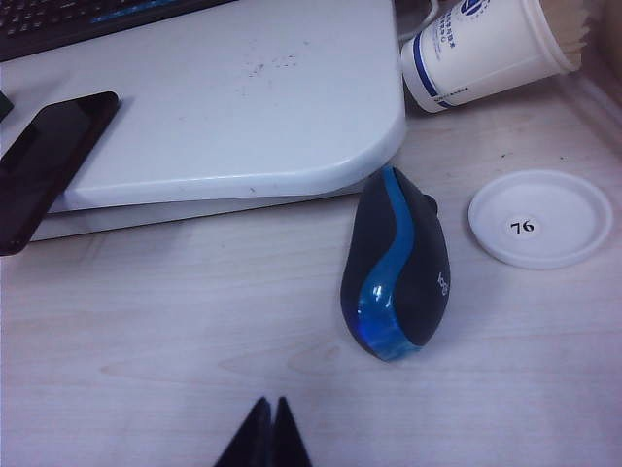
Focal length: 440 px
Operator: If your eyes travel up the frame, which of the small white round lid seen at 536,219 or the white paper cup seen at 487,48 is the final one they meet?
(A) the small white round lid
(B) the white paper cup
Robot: (B) the white paper cup
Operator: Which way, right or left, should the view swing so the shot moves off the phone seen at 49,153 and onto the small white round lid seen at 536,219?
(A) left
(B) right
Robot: (B) right
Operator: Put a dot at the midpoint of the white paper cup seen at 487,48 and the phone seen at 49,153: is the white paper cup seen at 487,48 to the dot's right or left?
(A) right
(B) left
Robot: (A) right
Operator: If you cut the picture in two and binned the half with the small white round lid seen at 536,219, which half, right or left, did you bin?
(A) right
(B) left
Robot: (A) right
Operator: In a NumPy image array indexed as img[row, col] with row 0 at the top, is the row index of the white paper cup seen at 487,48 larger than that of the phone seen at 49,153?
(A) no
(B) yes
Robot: (A) no
